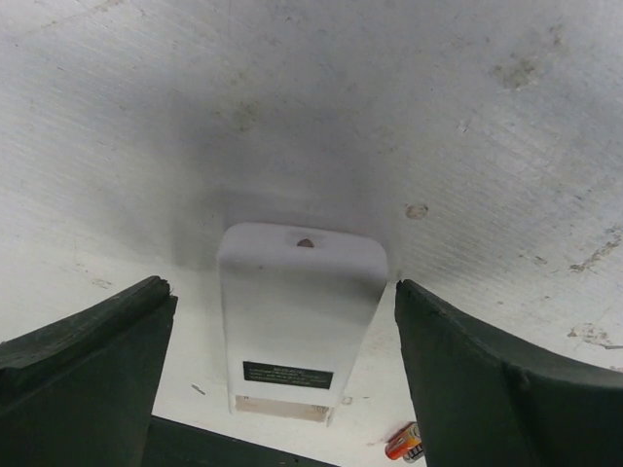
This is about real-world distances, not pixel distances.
Could you work out the distance between pixel <307, 319> and pixel <197, 70>? No need to be exact. Answer: About 9 cm
Range to pixel <356, 380>? No need to be exact. Answer: About 22 cm
Check: pixel <603, 131> nearer than 5 cm to camera? Reply YES or NO. Answer: NO
I want to know how far pixel <307, 319> is from the camera. No need to be exact. Answer: About 15 cm
